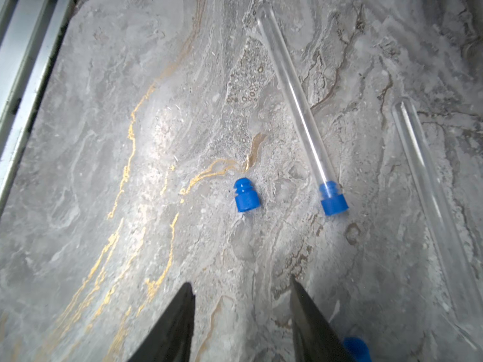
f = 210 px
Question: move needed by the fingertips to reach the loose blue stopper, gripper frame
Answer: left: 0.002 m, up: 0.013 m and forward: 0.060 m

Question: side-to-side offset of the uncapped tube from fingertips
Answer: right: 0.137 m

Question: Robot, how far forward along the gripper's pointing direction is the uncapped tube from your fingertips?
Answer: 0.083 m

